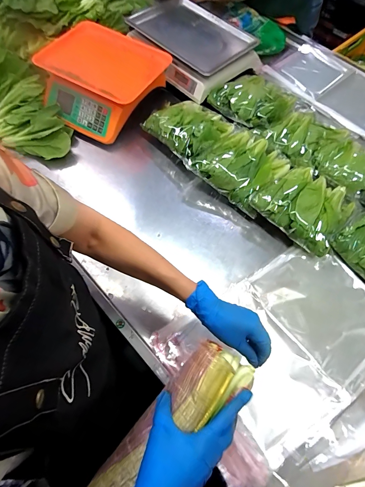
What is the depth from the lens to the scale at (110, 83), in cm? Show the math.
Edges: (141, 41), (66, 124)
Physical size across the line of sight ≈ 30.8 cm
Apparent size = √((141 - 66)² + (124 - 41)²) = 112 px
Focal length ≈ 280 px
Distance from the camera = focal length · physical size / apparent size = 280 · 30.8 / 112 = 77.0 cm
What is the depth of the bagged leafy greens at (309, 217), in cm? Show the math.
Edges: (254, 194), (327, 252)
Physical size across the line of sight ≈ 21.4 cm
Apparent size = √((327 - 254)² + (252 - 194)²) = 93 px
Distance from the camera = focal length · physical size / apparent size = 280 · 21.4 / 93 = 64.4 cm
